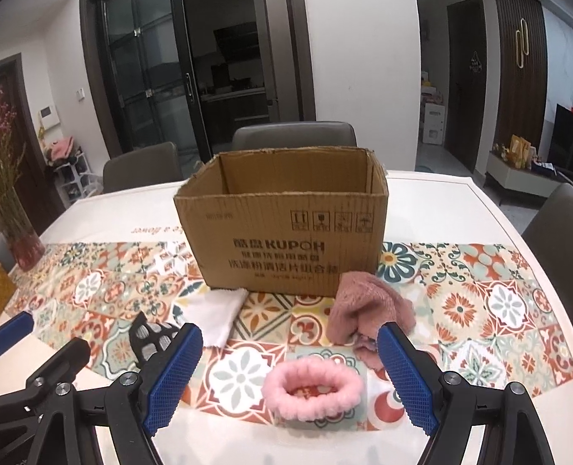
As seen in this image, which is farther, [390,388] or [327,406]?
[390,388]

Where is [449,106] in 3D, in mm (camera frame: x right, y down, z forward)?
(2152, -1746, 2626)

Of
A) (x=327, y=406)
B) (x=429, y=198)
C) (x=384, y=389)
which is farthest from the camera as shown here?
(x=429, y=198)

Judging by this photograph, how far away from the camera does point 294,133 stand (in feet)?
2.322

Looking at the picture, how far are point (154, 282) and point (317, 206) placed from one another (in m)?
0.309

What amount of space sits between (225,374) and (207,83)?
156.64 inches

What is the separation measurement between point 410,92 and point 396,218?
3.671 ft

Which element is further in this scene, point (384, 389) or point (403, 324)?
point (403, 324)

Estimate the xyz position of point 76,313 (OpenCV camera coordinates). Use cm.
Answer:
(-38.8, 13.8, 33.7)

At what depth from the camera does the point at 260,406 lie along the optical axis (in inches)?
8.58

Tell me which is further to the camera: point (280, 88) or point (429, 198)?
point (280, 88)

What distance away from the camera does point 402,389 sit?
7.9cm

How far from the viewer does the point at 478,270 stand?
1.064 ft

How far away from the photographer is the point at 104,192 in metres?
0.819

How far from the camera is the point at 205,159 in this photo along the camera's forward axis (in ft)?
5.505

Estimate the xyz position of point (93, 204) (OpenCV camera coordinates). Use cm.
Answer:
(-71.0, -12.0, 75.1)

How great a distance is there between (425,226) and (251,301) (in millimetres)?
335

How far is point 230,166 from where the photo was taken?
1.286 feet

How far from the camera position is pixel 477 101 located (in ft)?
6.362

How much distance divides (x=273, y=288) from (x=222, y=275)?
7.0 centimetres

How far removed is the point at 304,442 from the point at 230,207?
24.8 cm

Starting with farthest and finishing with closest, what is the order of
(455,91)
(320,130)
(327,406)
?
(455,91) → (320,130) → (327,406)

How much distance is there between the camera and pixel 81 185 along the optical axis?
1581 millimetres
